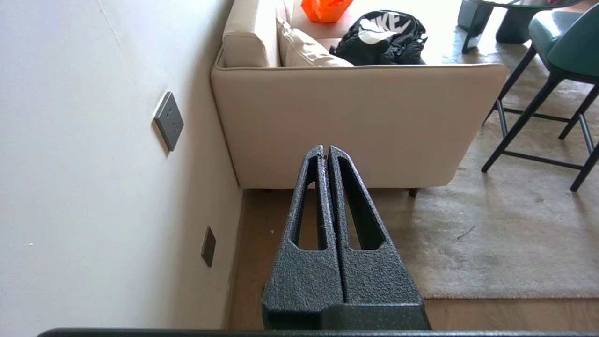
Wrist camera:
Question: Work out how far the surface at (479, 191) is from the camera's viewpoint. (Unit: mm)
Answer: The depth is 1373 mm.

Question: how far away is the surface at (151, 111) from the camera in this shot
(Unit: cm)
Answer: Approximately 52.7 cm.

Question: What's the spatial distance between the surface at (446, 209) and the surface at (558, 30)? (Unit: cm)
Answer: About 76.4 cm.

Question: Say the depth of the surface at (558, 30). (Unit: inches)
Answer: Approximately 42.7 in.

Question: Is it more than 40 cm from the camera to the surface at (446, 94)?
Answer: Yep.

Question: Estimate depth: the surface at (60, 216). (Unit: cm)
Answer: It's about 32.5 cm away.

